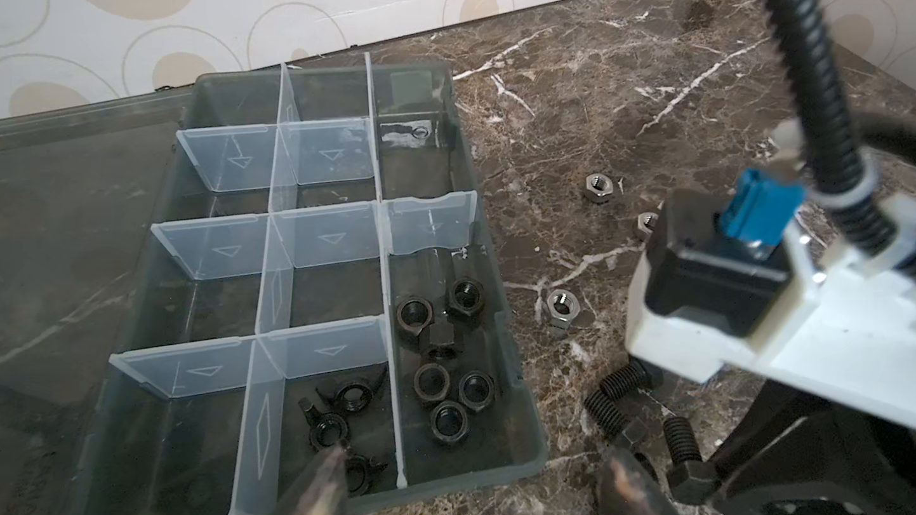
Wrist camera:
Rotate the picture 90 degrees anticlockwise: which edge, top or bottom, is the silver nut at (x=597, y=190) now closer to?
Top
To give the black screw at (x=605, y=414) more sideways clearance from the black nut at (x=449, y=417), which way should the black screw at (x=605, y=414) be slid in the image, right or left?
Right
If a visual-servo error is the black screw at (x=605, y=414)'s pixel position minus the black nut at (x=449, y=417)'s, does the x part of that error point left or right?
Right
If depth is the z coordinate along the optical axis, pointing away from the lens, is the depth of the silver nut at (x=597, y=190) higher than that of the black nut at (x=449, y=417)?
Yes
